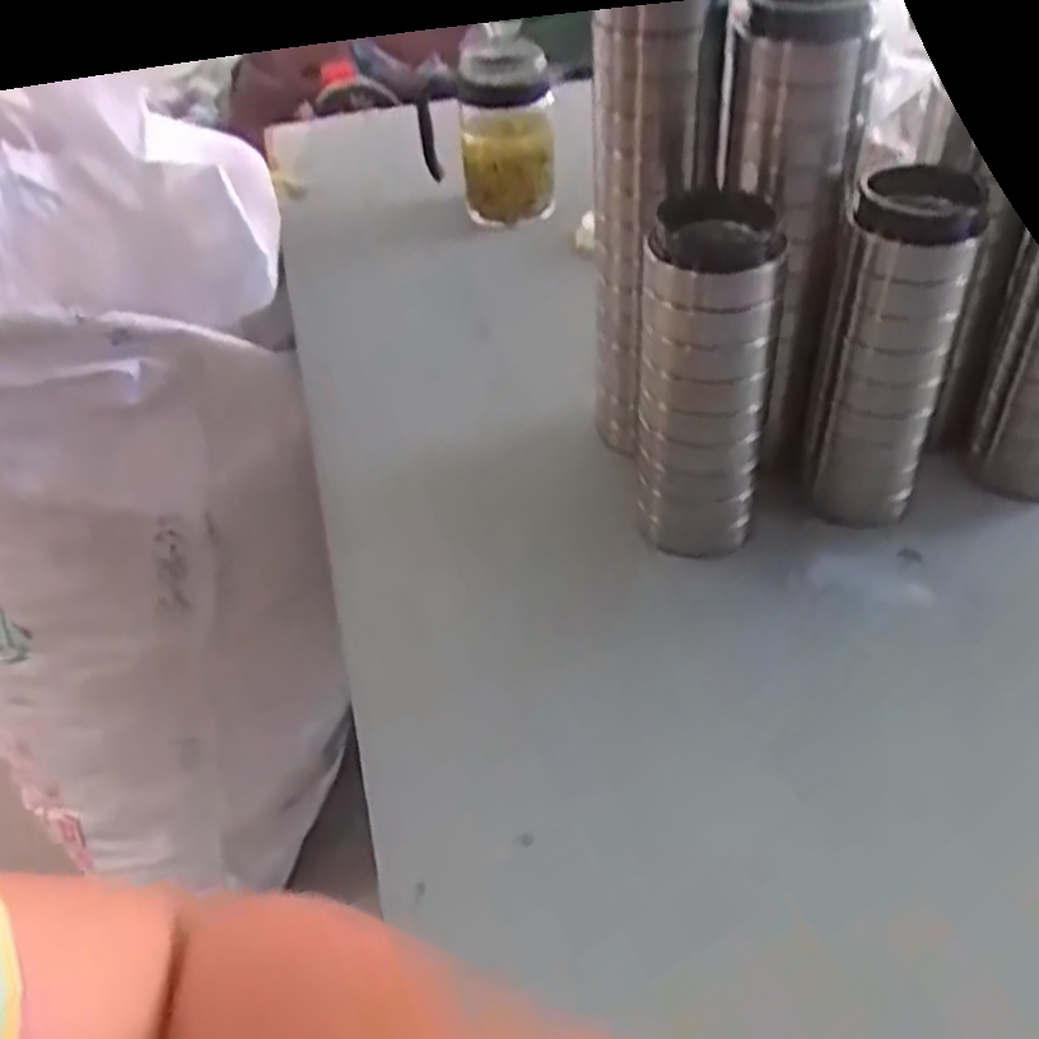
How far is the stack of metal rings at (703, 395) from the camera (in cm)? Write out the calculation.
Endpoints: (717, 189), (703, 556)
True size ≈ 19.6 cm
Size in the image = √((717 - 703)² + (556 - 189)²) = 367 px
Focal length ≈ 1010 px
Distance from the camera = focal length · true size / size in the image = 1010 · 19.6 / 367 = 53.9 cm
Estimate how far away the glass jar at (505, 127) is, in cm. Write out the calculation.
Endpoints: (502, 36), (512, 226)
True size ≈ 16.0 cm
Size in the image = √((512 - 502)² + (226 - 36)²) = 190 px
Distance from the camera = focal length · true size / size in the image = 1010 · 16.0 / 190 = 85.1 cm
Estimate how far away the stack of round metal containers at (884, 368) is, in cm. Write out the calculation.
Endpoints: (932, 164), (842, 524)
True size ≈ 20.1 cm
Size in the image = √((932 - 842)² + (524 - 164)²) = 371 px
Distance from the camera = focal length · true size / size in the image = 1010 · 20.1 / 371 = 54.7 cm
